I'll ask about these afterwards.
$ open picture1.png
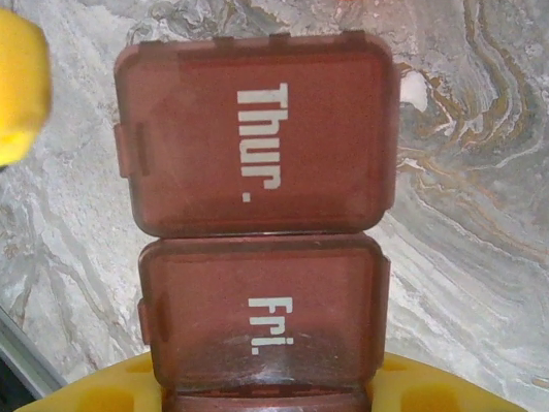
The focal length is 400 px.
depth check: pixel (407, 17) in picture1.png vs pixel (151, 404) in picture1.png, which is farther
Pixel (407, 17) in picture1.png.

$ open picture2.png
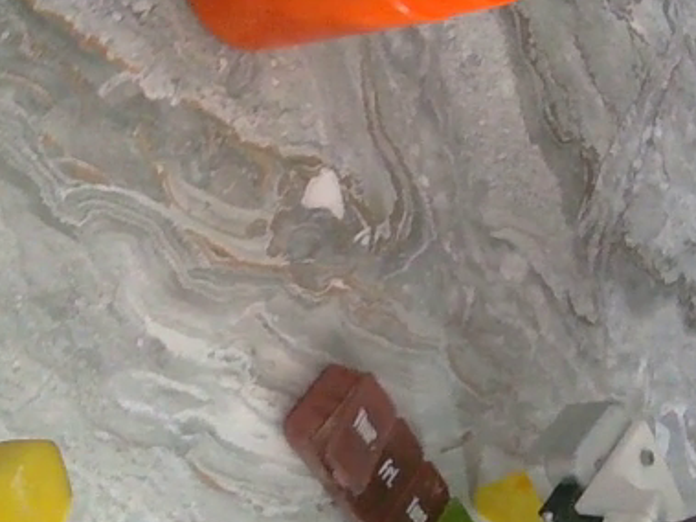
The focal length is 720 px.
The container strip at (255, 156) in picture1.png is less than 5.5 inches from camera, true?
Yes.

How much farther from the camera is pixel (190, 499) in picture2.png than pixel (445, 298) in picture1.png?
2.7 inches.

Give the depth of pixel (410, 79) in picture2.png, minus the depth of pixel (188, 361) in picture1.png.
9.5 inches.

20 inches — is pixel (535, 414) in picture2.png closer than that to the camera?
Yes.

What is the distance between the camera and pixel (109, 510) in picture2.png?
Approximately 9.5 inches.

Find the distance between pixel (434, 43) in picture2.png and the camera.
Approximately 12.4 inches.

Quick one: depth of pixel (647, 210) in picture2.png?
Approximately 18.3 inches.

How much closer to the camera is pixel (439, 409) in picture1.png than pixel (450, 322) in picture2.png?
10.7 inches.

